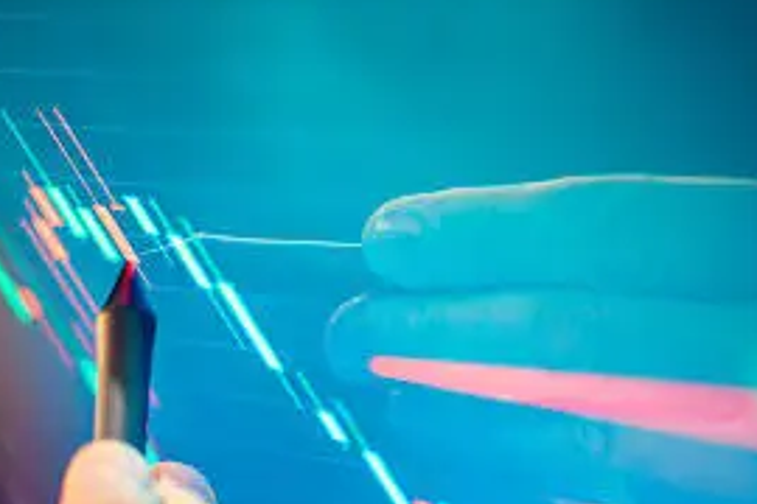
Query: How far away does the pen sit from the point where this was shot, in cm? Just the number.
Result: 33.9
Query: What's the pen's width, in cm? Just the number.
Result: 1.0
